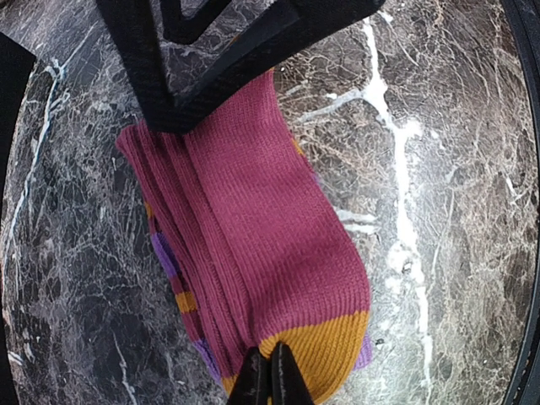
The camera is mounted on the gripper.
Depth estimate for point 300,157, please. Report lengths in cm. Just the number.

12.6

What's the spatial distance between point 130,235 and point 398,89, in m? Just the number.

0.164

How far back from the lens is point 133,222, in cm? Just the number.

14.6

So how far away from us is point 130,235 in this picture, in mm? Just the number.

145

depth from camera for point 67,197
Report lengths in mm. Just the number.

154

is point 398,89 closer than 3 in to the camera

No

